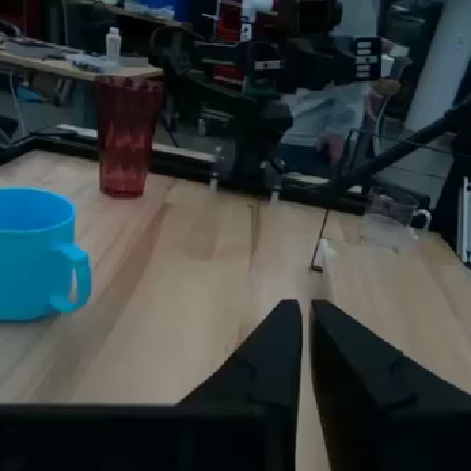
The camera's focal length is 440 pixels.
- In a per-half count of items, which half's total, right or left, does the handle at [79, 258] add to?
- left
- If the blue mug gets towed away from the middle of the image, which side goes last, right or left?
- right
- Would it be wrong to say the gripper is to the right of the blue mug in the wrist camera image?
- no
